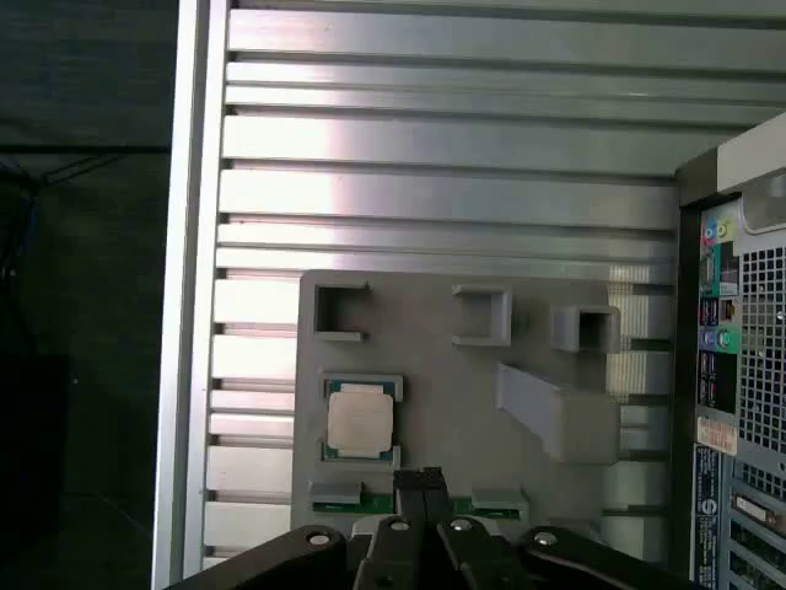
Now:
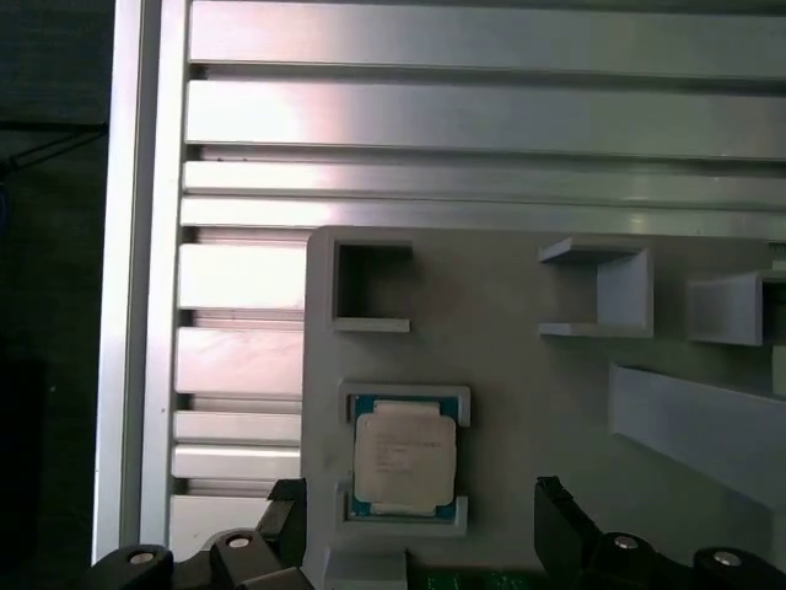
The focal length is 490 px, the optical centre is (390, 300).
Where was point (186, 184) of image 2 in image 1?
[219, 240]
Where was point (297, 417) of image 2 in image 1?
[292, 395]
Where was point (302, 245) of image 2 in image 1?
[297, 282]
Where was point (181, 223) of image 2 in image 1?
[216, 265]
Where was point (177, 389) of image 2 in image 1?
[213, 375]
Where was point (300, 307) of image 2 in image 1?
[295, 323]
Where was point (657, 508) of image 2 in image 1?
[528, 457]
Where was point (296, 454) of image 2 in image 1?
[291, 419]
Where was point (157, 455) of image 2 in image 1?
[199, 419]
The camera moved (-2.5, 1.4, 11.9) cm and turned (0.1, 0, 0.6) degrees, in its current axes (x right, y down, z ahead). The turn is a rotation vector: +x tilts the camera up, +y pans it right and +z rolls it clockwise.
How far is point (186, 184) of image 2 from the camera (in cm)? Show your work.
Same point in image 1: (219, 240)
Lens distortion: small
Corrected for the turn = (219, 240) rotated by (-0.1, 0, -0.6) degrees = (218, 243)
Disparity in y = 243 - 184 = 59 px
Pixels from centre = 243 - 300 = -57 px
Depth = (focal length * move down - pixels from centre * move ahead) / disparity = (490 * 1.4 - (-57) * 11.9) / 59 = (686 - (-678.3)) / 59 = 1364.3 / 59 = 23.1 cm
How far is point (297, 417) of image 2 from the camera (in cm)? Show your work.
Same point in image 1: (292, 395)
Lens distortion: small
Corrected for the turn = (292, 395) rotated by (-0.1, 0, -0.6) degrees = (293, 397)
Disparity in y = 397 - 417 = -20 px
Pixels from centre = 397 - 300 = 97 px
Depth = (focal length * move down - pixels from centre * move ahead) / disparity = (490 * 1.4 - 97 * 11.9) / (-20) = (686 - 1154.3) / (-20) = -468.3 / (-20) = 23.4 cm
